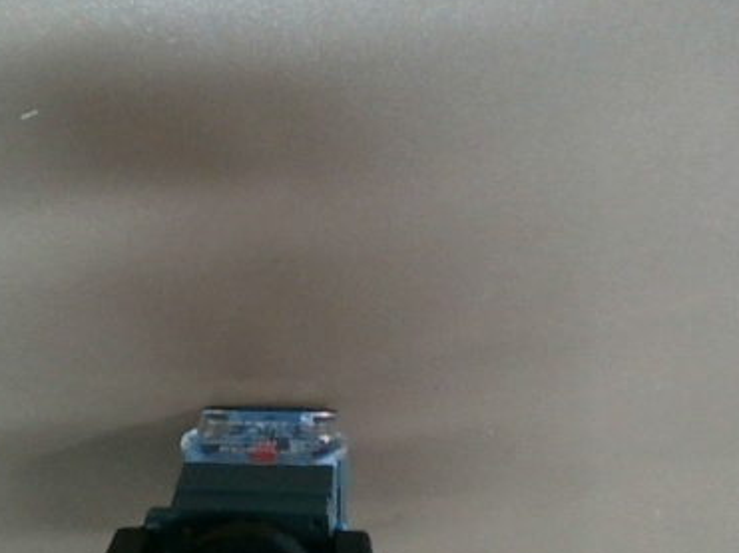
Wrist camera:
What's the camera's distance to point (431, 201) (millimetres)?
Roughly 180 millimetres
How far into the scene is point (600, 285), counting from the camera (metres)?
Roughly 0.195 metres
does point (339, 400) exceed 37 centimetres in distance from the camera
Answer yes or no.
No
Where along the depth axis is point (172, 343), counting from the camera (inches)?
Roughly 7.0 inches
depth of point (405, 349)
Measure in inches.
Roughly 7.5 inches
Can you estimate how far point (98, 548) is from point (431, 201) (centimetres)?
Roughly 12.0 centimetres
